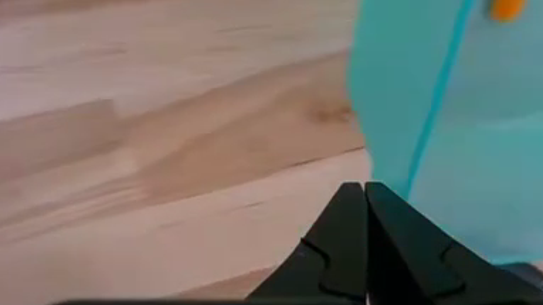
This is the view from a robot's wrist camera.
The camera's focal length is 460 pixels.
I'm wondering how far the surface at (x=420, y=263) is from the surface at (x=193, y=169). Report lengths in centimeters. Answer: 11.1 cm
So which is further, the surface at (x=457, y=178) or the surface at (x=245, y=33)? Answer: The surface at (x=457, y=178)
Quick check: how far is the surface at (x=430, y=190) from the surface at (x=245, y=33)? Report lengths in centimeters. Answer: 10.2 cm
